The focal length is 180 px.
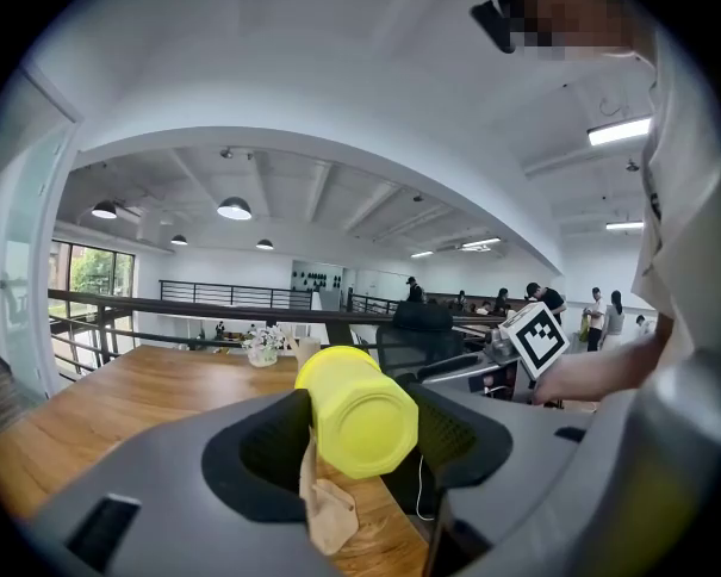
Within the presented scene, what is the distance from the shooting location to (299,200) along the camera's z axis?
15.913ft

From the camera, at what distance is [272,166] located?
331.0cm

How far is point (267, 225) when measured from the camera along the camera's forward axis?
560.6 cm

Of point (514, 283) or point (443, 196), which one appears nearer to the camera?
point (443, 196)

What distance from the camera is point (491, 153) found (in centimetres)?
177.3

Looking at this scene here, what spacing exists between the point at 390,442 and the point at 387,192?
4382mm

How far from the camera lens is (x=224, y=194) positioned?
3.997m

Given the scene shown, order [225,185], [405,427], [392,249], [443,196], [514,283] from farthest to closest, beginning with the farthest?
[392,249] → [514,283] → [225,185] → [443,196] → [405,427]

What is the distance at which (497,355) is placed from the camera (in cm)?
19.4

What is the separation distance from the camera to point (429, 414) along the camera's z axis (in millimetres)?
86

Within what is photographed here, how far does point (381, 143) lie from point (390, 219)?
13.982 feet

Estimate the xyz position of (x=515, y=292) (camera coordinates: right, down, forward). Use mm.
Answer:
(4267, 85, 4091)

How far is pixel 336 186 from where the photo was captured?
13.423ft

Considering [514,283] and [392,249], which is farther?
[392,249]

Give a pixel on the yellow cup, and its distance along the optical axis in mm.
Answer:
(355, 416), 85 mm

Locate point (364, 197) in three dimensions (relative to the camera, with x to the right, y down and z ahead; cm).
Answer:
(10.5, -242.1, 448.0)

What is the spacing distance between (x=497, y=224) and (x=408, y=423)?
8.612ft

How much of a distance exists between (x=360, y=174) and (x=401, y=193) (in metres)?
1.037
